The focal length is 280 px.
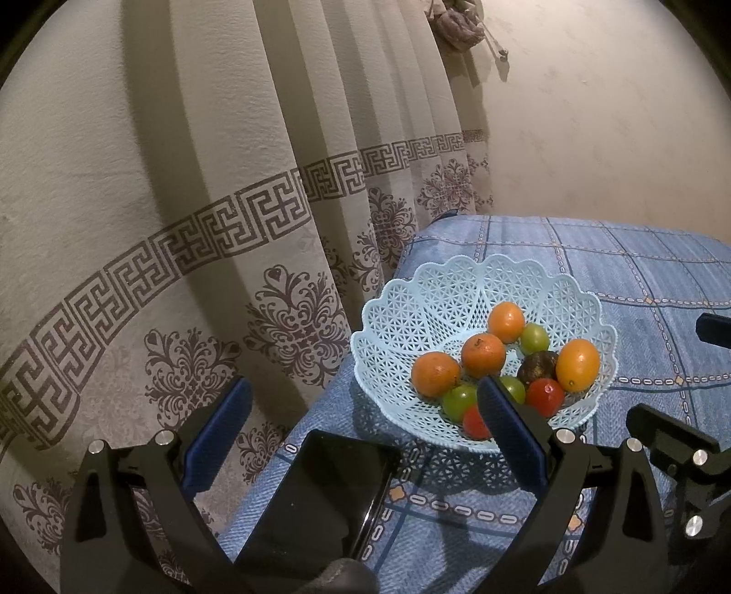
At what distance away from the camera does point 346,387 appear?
9.75 inches

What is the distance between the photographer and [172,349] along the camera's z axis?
8.31 inches

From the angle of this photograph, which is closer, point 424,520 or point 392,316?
point 424,520

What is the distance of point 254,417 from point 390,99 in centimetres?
53.3

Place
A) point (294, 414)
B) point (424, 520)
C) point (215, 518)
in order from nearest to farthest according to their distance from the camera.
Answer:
point (424, 520), point (215, 518), point (294, 414)

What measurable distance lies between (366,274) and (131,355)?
0.906 feet

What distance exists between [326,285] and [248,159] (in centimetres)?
13.6

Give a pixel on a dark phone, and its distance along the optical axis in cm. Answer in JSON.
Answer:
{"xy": [319, 498], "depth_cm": 15.9}

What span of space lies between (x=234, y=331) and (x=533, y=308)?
1.003 feet

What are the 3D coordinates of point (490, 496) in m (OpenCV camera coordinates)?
(0.084, 0.128, 0.136)

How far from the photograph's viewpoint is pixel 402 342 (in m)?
0.260

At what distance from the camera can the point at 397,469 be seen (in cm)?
17.5

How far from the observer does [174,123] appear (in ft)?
0.518

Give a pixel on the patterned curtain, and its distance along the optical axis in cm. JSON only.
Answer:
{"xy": [205, 192], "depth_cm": 19.2}

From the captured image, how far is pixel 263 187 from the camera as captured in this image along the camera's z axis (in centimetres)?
19.8

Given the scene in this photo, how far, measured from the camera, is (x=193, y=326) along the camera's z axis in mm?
236

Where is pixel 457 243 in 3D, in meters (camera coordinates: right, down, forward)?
(0.155, -0.093, 0.435)

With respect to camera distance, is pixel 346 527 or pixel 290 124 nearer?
pixel 346 527

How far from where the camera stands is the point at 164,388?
0.190m
